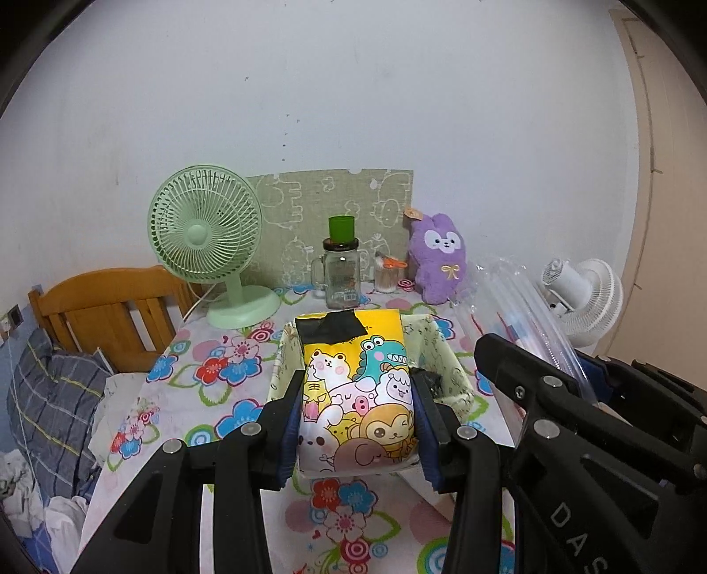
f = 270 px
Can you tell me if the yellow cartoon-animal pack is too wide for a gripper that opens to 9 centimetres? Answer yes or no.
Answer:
No.
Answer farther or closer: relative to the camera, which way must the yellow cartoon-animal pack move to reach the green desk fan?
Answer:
farther
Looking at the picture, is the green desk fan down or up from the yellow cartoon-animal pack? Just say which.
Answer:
up
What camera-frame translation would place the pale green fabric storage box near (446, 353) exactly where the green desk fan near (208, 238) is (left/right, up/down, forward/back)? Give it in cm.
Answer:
left: 33.9, up: 16.3, forward: 8.8
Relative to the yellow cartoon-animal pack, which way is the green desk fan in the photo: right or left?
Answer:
left
